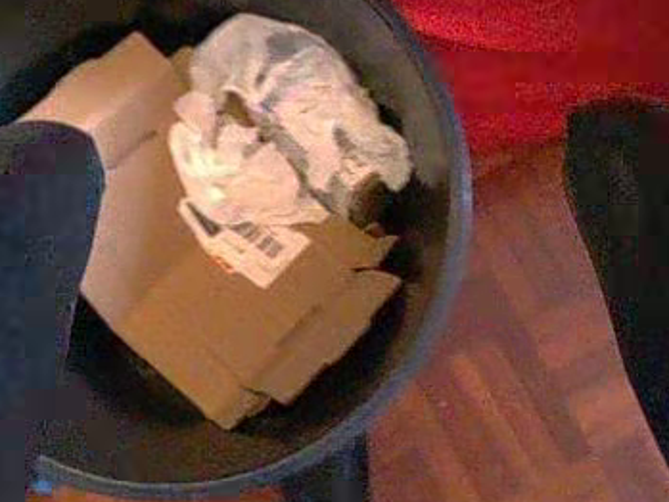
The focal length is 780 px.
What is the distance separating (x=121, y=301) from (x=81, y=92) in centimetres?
13.8

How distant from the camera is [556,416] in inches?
25.62

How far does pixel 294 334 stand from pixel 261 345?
0.023 metres

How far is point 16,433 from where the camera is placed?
0.075 metres

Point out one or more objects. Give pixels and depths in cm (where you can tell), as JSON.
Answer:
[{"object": "wooden parquet floor", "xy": [526, 455], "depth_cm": 65.2}, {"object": "black bin", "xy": [418, 225]}]

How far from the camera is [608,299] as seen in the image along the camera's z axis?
94mm

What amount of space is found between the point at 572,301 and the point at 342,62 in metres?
0.317

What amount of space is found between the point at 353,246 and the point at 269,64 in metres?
0.133

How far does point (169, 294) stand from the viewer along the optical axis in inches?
20.31

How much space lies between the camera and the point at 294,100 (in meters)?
0.458

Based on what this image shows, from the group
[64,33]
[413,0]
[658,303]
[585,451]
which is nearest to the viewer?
[658,303]

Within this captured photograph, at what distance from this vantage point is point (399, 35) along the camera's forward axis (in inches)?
14.23

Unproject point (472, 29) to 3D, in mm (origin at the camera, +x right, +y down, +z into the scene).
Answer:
(68, -111, 378)

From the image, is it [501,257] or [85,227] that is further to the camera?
[501,257]

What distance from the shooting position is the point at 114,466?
392mm

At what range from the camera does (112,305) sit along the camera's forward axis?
503 millimetres

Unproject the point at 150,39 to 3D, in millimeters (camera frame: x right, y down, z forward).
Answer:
(-119, -136, 485)

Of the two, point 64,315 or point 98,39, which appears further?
point 98,39
